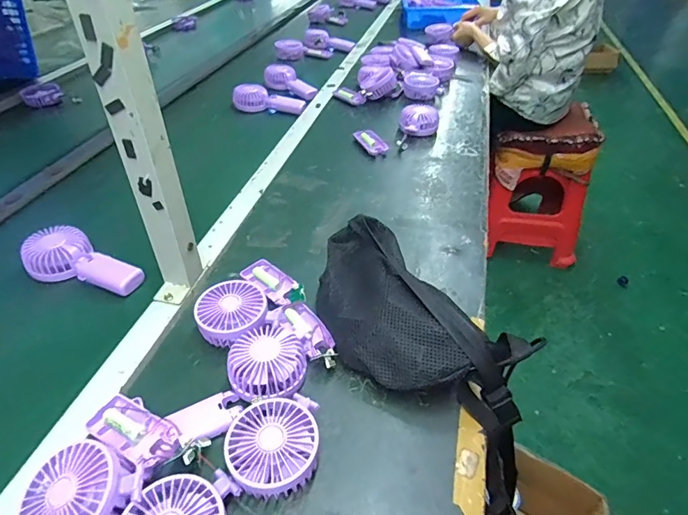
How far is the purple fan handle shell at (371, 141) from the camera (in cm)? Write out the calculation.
Endpoints: (358, 130), (384, 155)
True size: about 7.5 cm
Size in pixels = sqrt((384 - 358)^2 + (155 - 130)^2) = 36 px
Focal length: about 450 px
Distance = focal length * true size / size in pixels = 450 * 7.5 / 36 = 93.8 cm
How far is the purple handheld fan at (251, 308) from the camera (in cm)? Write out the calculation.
Endpoints: (199, 331), (286, 273)
True size: about 13.6 cm
Size in pixels = sqrt((286 - 199)^2 + (331 - 273)^2) = 105 px
Distance = focal length * true size / size in pixels = 450 * 13.6 / 105 = 58.3 cm
